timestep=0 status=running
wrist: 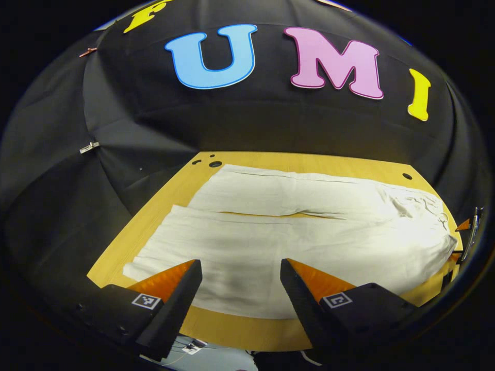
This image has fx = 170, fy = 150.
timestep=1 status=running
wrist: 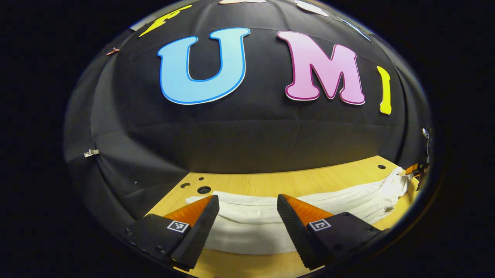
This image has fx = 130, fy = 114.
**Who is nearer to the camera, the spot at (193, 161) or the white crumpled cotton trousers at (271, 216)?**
the white crumpled cotton trousers at (271, 216)

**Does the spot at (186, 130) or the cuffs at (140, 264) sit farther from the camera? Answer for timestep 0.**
the spot at (186, 130)

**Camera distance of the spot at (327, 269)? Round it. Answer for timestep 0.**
10 inches

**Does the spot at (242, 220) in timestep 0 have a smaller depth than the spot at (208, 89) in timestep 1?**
no

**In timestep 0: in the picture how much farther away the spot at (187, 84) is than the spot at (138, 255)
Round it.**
6 inches

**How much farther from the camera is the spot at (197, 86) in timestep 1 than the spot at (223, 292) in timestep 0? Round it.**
3 inches

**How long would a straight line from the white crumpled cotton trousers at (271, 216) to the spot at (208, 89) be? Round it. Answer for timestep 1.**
17 inches

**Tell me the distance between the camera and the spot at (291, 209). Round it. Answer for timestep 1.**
4 inches

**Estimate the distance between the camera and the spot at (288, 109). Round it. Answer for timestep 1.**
14 inches

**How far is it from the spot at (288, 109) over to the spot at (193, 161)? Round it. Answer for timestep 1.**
17 inches

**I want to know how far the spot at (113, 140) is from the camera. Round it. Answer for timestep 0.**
22 inches

